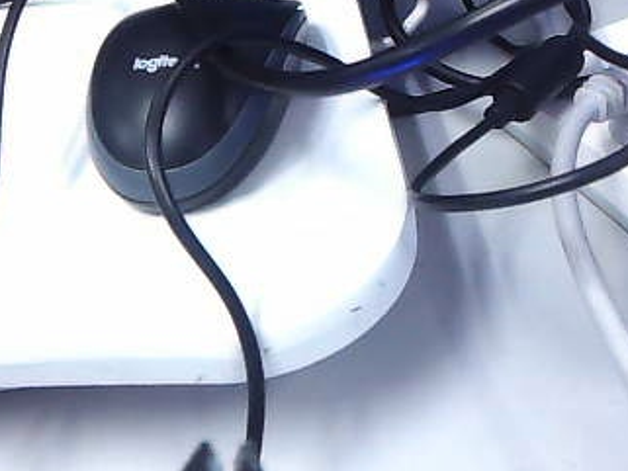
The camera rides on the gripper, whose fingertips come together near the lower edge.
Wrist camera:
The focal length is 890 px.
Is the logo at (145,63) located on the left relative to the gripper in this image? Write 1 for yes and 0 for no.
1
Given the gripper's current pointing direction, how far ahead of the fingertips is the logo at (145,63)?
6.5 inches from the fingertips.
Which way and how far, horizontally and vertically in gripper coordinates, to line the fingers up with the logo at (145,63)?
You'd move 1.6 inches to the left and 1.7 inches down.
